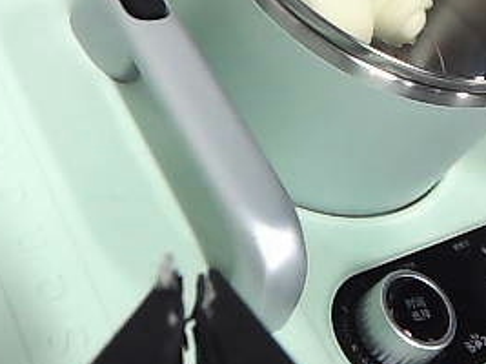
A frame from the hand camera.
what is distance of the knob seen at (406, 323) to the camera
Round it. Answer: 31 cm
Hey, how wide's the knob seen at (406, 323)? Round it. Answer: 4 cm
